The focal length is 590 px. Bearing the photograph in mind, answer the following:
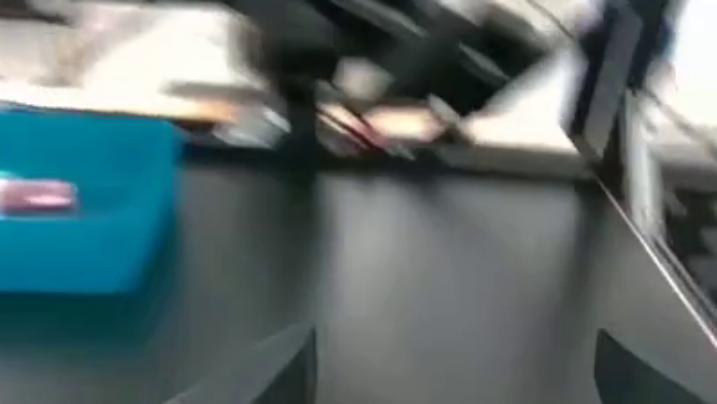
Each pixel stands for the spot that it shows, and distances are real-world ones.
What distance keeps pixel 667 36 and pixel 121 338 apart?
1.849 ft

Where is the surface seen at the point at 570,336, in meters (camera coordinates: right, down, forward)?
(0.163, 0.103, 0.431)

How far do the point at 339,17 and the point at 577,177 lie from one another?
450 millimetres

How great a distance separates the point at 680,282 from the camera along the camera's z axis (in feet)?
1.647

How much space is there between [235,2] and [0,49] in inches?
139.41

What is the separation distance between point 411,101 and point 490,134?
15.69 inches

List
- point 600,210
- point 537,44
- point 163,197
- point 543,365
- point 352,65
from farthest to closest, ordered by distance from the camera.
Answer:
point 600,210
point 163,197
point 543,365
point 352,65
point 537,44

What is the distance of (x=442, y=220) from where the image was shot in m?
0.570

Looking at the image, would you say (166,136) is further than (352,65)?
Yes

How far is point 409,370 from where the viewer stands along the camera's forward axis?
0.392 meters

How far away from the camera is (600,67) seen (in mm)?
621

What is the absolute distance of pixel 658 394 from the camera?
7.9 cm

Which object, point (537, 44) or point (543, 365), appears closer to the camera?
point (537, 44)

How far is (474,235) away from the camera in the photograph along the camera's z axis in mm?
550

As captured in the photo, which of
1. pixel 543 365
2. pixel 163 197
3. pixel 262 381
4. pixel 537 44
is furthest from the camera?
pixel 163 197

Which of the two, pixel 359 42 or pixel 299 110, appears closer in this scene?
pixel 359 42

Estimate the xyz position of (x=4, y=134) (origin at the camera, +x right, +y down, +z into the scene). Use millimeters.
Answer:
(-322, -60, 564)

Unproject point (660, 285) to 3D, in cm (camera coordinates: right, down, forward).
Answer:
(27.0, 7.4, 49.7)

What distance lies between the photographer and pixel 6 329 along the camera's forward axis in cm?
40.6

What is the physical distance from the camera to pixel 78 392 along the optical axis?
14.25 inches

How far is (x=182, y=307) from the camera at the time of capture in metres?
0.437

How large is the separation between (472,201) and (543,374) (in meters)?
0.246

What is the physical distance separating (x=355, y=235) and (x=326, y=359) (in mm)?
161
